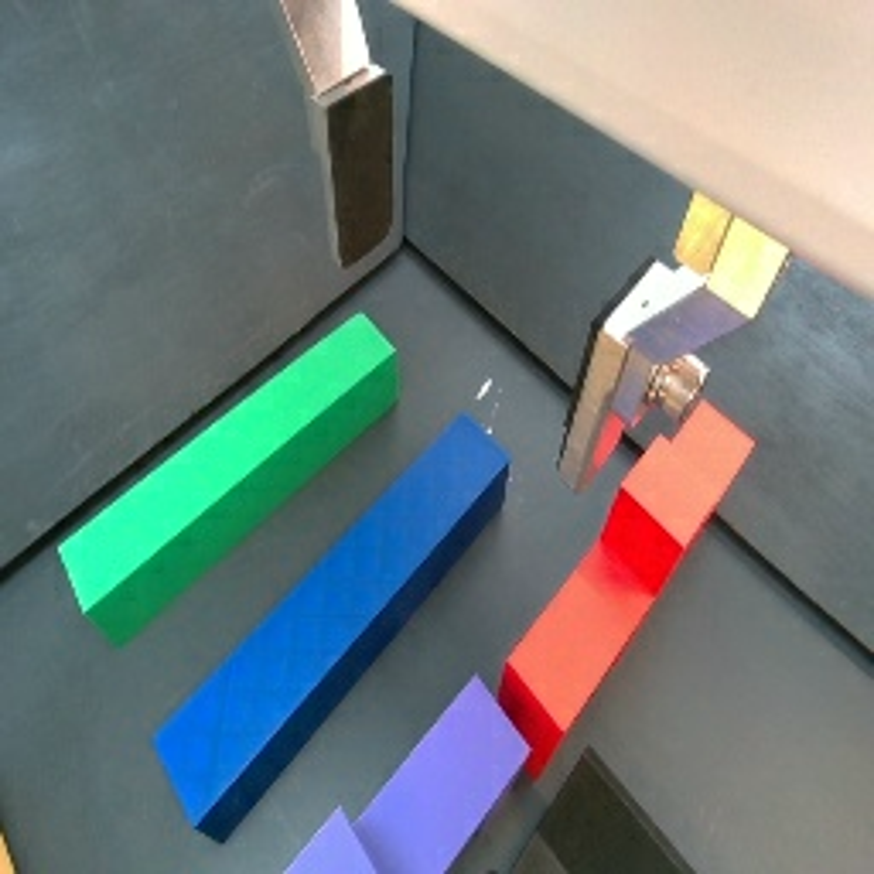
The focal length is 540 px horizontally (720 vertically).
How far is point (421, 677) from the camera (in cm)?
28.0
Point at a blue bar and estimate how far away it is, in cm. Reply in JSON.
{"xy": [343, 616], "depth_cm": 25.6}
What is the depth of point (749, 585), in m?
0.305
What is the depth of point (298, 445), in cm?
31.3
